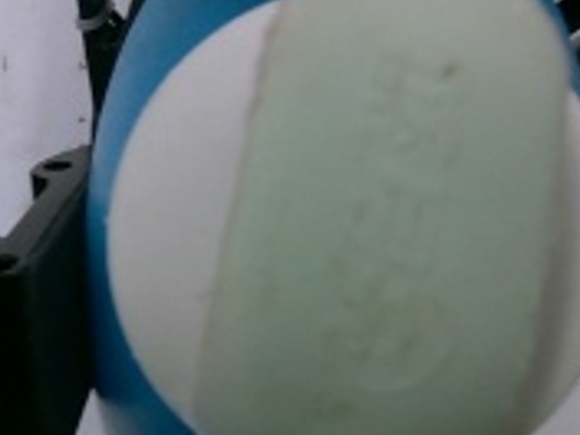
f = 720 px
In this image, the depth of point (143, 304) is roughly 7 centimeters.
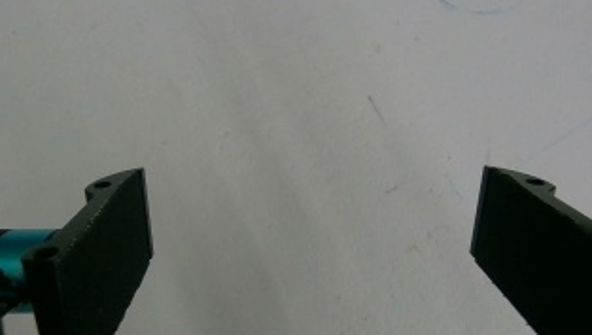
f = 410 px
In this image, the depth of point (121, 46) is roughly 18 centimeters.
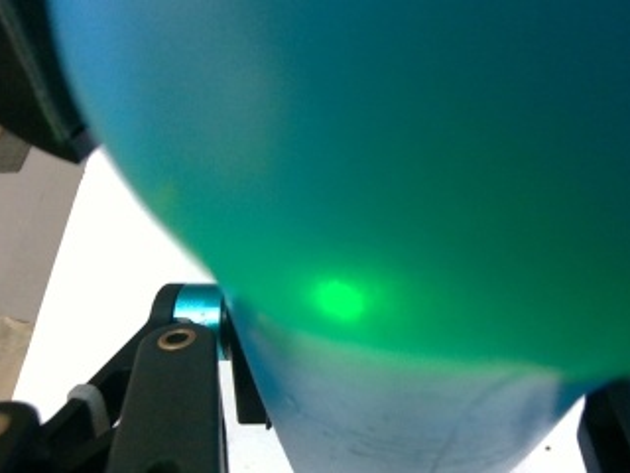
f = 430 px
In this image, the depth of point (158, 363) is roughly 6 centimeters.
